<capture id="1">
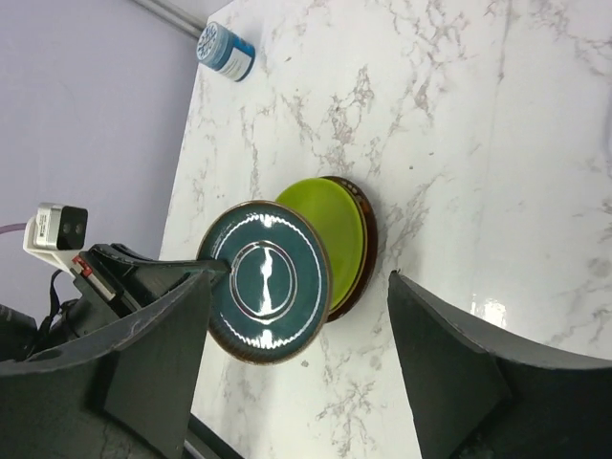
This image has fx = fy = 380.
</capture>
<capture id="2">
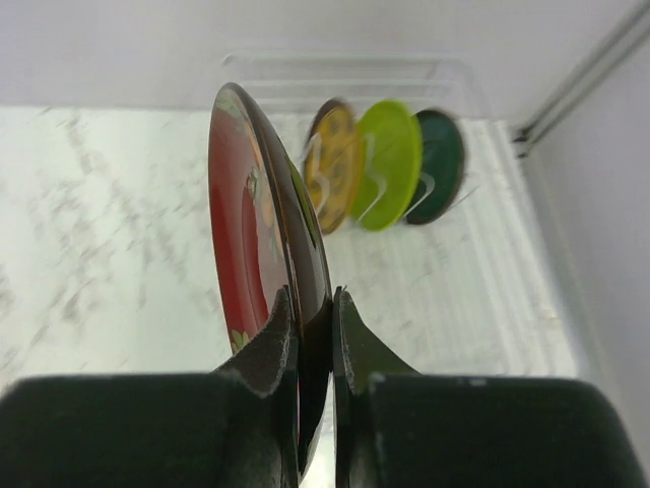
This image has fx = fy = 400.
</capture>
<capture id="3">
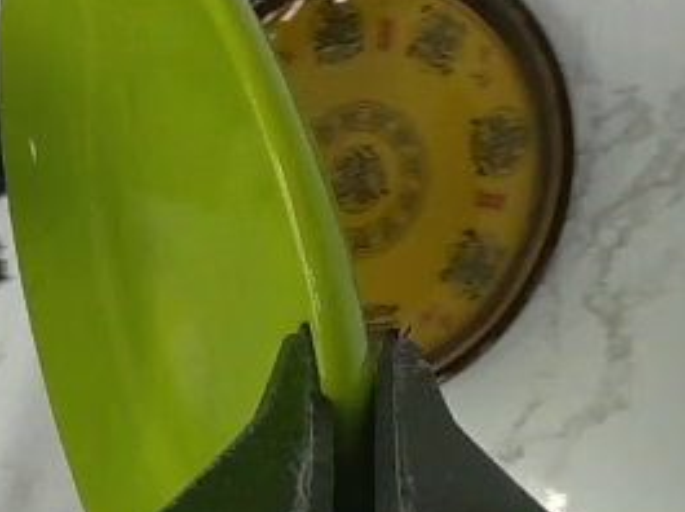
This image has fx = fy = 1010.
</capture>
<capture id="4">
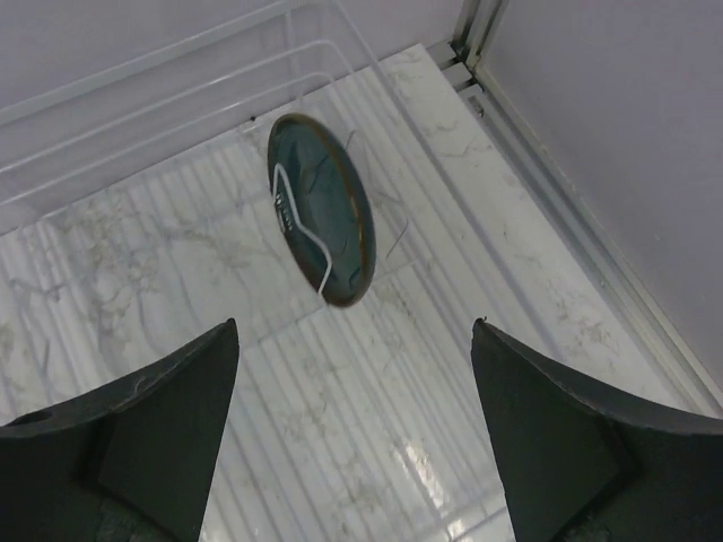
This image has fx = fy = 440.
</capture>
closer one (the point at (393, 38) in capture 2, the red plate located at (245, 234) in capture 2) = the red plate located at (245, 234) in capture 2
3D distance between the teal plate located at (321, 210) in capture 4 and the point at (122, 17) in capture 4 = 16.5cm
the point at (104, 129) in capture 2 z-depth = 51.1cm
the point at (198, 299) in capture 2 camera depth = 44.7cm
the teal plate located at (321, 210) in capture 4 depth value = 28.9cm
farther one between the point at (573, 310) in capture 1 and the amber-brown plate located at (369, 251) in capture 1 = the amber-brown plate located at (369, 251) in capture 1
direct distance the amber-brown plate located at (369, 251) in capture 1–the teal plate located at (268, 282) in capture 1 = 9.8cm
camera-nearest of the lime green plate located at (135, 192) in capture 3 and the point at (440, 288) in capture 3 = the lime green plate located at (135, 192) in capture 3
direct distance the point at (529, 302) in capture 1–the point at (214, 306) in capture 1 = 26.0cm
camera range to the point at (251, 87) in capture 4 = 37.1cm
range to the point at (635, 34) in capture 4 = 31.1cm
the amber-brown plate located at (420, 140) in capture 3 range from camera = 33.9cm
